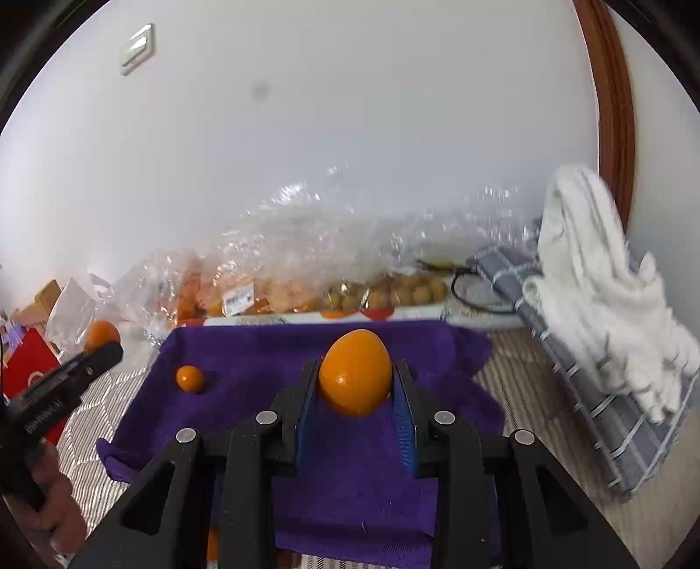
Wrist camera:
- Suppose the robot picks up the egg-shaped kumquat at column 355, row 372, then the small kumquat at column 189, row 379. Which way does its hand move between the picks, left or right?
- left
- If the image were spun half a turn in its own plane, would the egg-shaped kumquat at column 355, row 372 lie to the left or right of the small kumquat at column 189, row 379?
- left
